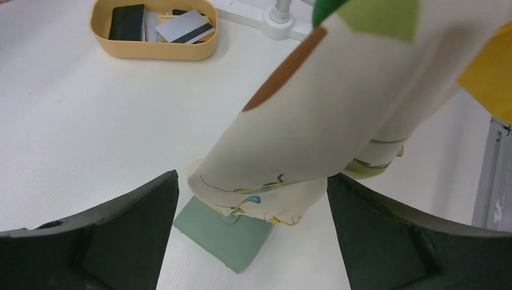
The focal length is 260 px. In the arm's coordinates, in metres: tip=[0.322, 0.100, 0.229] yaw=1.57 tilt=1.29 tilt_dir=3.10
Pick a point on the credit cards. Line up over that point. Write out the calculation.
Credit cards: at (187, 27)
Where the gripper would land: (251, 175)
Error right in the picture: about -0.084 m
Error up in the picture: about 0.306 m
Picture right, in the arm's axes = (cos(yaw), sin(yaw)) = (cos(1.57), sin(1.57)) = (0.001, 1.000)
Picture up, in the arm's axes = (-sin(yaw), cos(yaw)) = (-1.000, 0.001)
Move = error right * picture right + error up * picture up = -0.084 * (0.001, 1.000) + 0.306 * (-1.000, 0.001) = (-0.306, -0.084) m
Goal = tip + move = (0.322, 0.100) + (-0.306, -0.084) = (0.016, 0.016) m
Length of the move = sqrt((-0.306)^2 + (-0.084)^2) = 0.317 m
Lined up before the move (within 0.02 m)? 0.317 >= 0.02, so no
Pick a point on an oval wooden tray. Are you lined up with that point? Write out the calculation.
Oval wooden tray: at (151, 49)
Where the gripper would land: (251, 175)
Error right in the picture: about -0.133 m
Error up in the picture: about 0.250 m
Picture right, in the arm's axes = (cos(yaw), sin(yaw)) = (cos(1.57), sin(1.57)) = (0.001, 1.000)
Picture up, in the arm's axes = (-sin(yaw), cos(yaw)) = (-1.000, 0.001)
Move = error right * picture right + error up * picture up = -0.133 * (0.001, 1.000) + 0.250 * (-1.000, 0.001) = (-0.250, -0.133) m
Goal = tip + move = (0.322, 0.100) + (-0.250, -0.133) = (0.072, -0.033) m
Length of the move = sqrt((-0.250)^2 + (-0.133)^2) = 0.283 m
Lined up (within 0.02 m)? 0.283 >= 0.02, so no
